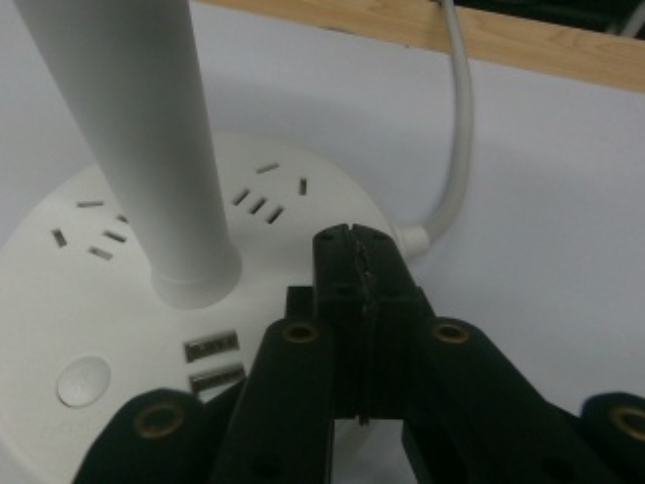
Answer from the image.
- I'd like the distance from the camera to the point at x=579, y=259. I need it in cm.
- Its depth is about 16.9 cm.
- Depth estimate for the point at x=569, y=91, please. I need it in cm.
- Its depth is about 23.1 cm.
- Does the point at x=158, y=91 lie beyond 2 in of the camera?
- Yes.
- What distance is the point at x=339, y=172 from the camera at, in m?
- It's roughly 0.145 m from the lens.
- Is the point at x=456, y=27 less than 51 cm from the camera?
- Yes.
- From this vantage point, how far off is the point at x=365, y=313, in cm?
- 7.7 cm or so.
